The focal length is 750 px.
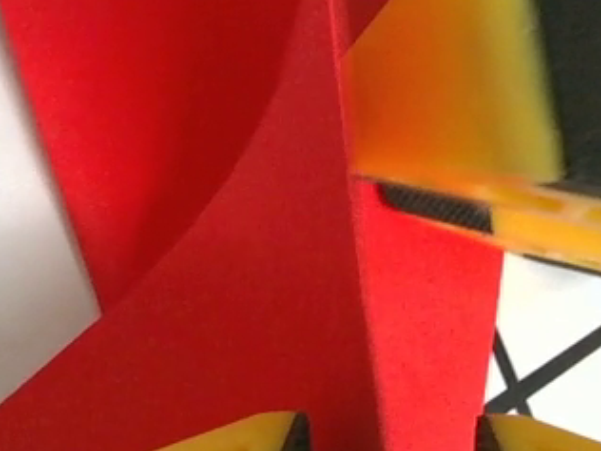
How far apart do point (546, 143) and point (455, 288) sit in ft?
0.244

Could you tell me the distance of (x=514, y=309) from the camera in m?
0.157

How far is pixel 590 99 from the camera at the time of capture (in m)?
0.074

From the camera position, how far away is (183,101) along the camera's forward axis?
0.128 m

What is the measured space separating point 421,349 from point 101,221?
0.061 metres

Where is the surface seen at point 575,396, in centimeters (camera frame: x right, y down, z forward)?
(5.9, 3.7, 16.0)

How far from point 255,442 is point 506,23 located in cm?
5.3

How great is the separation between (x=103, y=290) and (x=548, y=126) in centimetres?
7.0

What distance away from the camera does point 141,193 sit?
12.1 centimetres

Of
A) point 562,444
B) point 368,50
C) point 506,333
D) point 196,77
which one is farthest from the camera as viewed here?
point 506,333

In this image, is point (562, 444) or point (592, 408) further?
point (592, 408)

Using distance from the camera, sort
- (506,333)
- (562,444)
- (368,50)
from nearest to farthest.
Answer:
(562,444) → (368,50) → (506,333)

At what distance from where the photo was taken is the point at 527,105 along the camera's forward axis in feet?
0.251

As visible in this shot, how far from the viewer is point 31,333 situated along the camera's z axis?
0.109m

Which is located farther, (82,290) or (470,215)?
(470,215)

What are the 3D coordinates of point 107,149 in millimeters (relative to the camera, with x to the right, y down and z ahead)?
(-30, -12, 120)

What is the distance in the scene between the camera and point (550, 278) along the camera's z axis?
6.50 inches

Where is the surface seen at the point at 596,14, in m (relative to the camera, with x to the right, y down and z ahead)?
(0.031, -0.022, 0.074)

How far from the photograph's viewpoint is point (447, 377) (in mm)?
140

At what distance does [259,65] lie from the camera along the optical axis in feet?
0.440

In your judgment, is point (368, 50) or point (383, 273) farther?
point (383, 273)

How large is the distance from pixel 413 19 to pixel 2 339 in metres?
0.069
